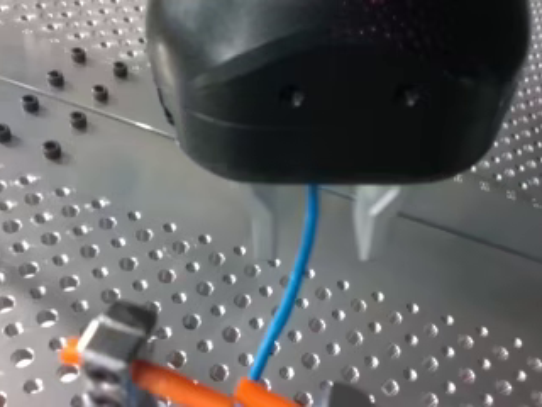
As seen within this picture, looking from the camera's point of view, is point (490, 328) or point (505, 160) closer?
point (490, 328)

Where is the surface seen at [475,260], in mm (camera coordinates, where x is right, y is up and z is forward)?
(126, -35, 315)

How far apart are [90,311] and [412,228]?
19.4 cm

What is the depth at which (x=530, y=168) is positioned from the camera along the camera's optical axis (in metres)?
0.393

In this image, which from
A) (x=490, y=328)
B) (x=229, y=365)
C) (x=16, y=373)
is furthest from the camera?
(x=490, y=328)

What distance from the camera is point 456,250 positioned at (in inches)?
12.48

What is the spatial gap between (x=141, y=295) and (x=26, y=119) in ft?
0.458

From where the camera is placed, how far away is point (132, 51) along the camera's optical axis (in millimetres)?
379

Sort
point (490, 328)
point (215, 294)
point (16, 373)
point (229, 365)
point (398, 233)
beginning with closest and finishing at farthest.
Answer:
point (16, 373) < point (229, 365) < point (215, 294) < point (490, 328) < point (398, 233)

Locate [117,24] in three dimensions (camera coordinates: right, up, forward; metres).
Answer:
(-0.116, 0.135, 0.397)

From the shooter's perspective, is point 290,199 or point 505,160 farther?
point 505,160

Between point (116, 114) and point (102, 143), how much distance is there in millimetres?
28

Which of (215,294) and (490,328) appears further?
(490,328)

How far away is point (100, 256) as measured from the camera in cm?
25.8

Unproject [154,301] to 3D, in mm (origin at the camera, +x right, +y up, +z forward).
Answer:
(-56, -47, 248)

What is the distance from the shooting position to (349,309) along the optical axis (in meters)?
0.269

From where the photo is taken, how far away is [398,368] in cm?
25.2

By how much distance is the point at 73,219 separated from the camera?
0.269 m

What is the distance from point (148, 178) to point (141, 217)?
30mm

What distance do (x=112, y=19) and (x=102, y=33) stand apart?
20 mm

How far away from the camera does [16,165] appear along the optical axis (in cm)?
28.5

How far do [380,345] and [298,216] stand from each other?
0.291 ft

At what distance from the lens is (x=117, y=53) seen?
0.373 meters
